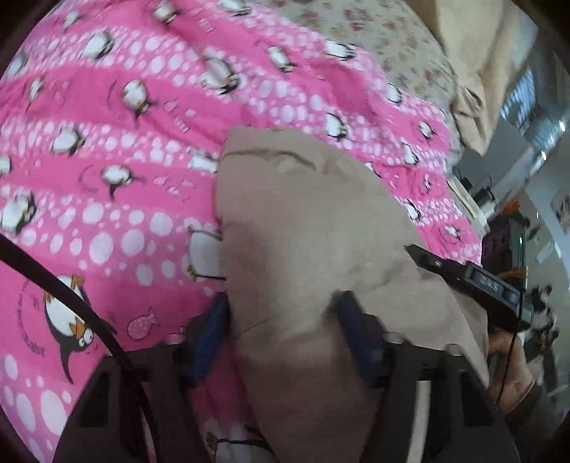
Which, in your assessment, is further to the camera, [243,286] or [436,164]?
[436,164]

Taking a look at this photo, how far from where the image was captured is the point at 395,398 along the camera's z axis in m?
0.045

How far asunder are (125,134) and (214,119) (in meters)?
0.112

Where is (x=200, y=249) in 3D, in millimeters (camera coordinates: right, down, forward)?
(-58, 7, 144)

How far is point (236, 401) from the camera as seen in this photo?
83 mm

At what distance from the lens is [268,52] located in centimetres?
21.8

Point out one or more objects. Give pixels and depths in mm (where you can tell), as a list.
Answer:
- beige garment (303, 213)
- pink penguin-print blanket (106, 196): 133 mm
- floral sheet (374, 28)
- black cable (60, 289)

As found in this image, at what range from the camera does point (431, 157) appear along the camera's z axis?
39.1 cm

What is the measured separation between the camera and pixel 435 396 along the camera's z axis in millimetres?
50

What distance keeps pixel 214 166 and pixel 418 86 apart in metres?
0.499

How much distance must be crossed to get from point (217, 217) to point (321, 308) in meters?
0.111

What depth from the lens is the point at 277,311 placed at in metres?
0.108

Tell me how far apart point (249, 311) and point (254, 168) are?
12.3cm

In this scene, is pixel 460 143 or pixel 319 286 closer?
pixel 319 286

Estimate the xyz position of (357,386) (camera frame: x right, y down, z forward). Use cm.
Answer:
(3.2, 6.5, 7.7)

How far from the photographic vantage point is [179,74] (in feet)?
0.593

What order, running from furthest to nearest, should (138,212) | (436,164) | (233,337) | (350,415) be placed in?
(436,164), (138,212), (233,337), (350,415)

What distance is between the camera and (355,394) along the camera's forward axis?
7.4 cm
